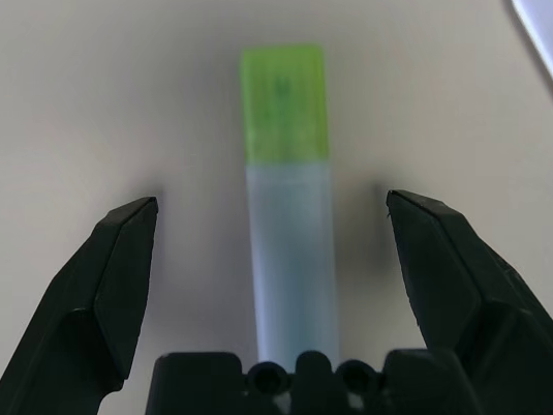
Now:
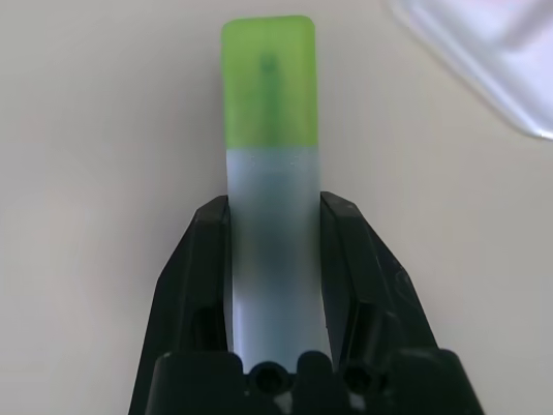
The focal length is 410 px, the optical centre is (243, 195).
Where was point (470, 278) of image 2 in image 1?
hidden
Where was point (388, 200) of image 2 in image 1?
hidden
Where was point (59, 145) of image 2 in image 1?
[102, 67]
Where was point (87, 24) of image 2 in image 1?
out of view
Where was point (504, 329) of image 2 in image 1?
hidden
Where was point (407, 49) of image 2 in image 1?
[501, 56]
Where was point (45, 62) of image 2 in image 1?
out of view
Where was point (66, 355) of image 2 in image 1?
hidden
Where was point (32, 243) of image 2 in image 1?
[50, 166]
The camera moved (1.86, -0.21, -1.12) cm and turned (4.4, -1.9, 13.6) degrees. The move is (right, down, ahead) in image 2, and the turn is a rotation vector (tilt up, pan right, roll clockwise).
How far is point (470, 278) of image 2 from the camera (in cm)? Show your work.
Same point in image 1: hidden, so can't triangulate
Depth by eye: about 14.4 cm
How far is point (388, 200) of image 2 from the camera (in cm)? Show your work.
Same point in image 1: hidden, so can't triangulate
Depth by eye: about 14.7 cm
